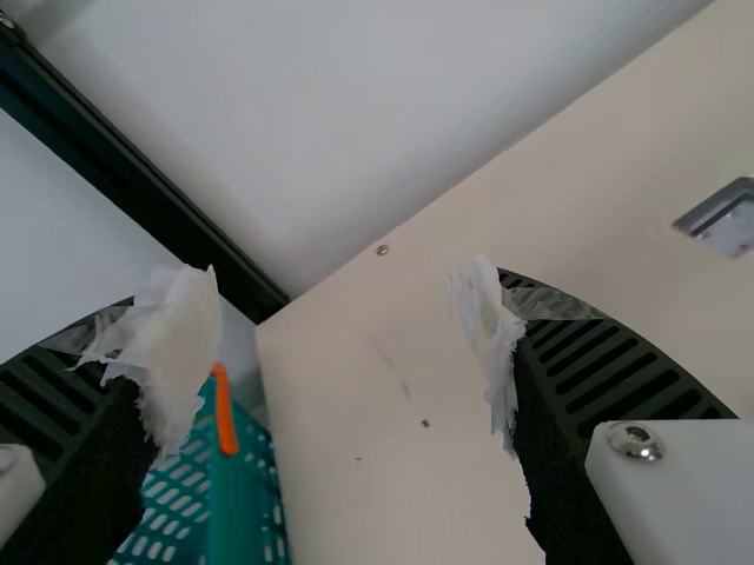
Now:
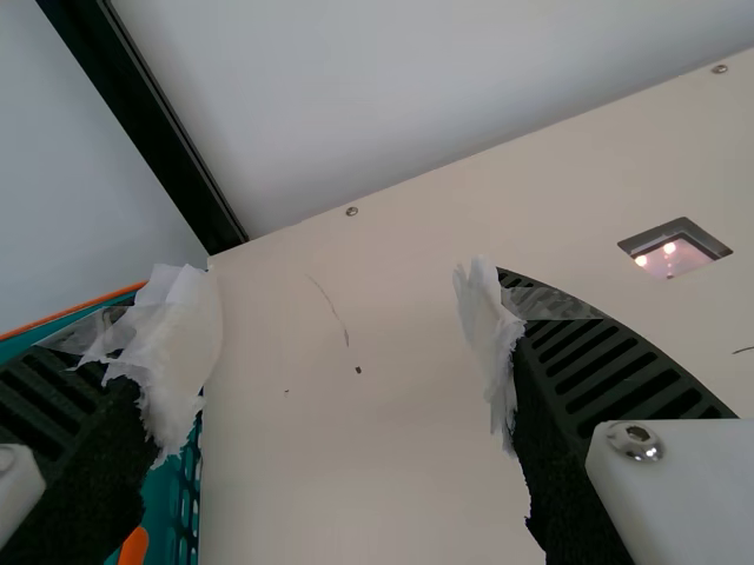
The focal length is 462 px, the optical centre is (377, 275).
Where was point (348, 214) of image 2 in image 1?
[379, 254]
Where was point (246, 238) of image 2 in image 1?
[287, 299]
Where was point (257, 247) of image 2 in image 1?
[297, 307]
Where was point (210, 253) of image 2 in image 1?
[255, 323]
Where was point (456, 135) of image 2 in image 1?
[469, 142]
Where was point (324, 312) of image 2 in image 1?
[377, 364]
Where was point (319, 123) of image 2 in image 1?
[328, 169]
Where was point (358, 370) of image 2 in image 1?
[425, 423]
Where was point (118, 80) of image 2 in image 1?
[128, 187]
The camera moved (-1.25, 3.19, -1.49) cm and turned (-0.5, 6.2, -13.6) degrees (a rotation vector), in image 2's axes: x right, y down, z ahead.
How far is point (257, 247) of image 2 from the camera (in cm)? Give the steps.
In image 1: (297, 307)
Lens distortion: small
Corrected for the turn = (297, 307) rotated by (0.5, -6.2, 13.6) degrees = (240, 278)
Shift in y = 278 - 247 = 31 px
Pixels from centre = 278 - 275 = 3 px
Depth = (focal length × move down - pixels from centre × move ahead) / shift = (462 × 3.19 - 3 × (-1.49)) / 31 = (1473.78 - (-4.47)) / 31 = 1478.25 / 31 = 47.7 cm
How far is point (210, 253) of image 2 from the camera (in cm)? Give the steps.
In image 1: (255, 323)
Lens distortion: small
Corrected for the turn = (255, 323) rotated by (0.5, -6.2, 13.6) degrees = (192, 283)
Shift in y = 283 - 253 = 30 px
Pixels from centre = 283 - 275 = 8 px
Depth = (focal length × move down - pixels from centre × move ahead) / shift = (462 × 3.19 - 8 × (-1.49)) / 30 = (1473.78 - (-11.92)) / 30 = 1485.7 / 30 = 49.5 cm
